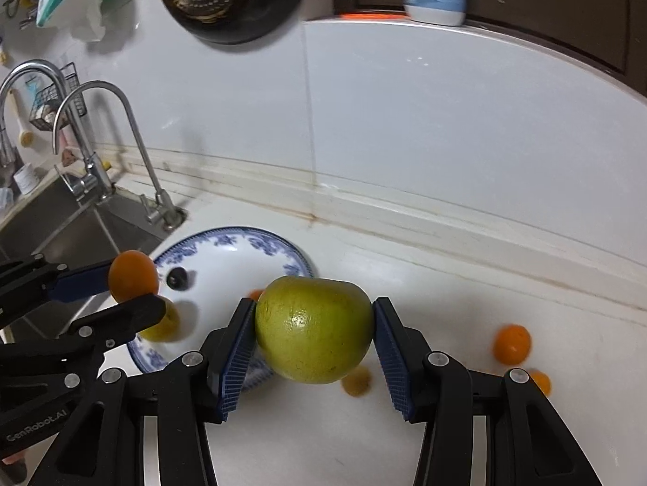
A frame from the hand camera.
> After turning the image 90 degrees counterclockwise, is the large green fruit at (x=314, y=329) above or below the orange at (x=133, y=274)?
Above
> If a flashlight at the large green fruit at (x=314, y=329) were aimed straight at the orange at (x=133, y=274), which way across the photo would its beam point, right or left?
Left
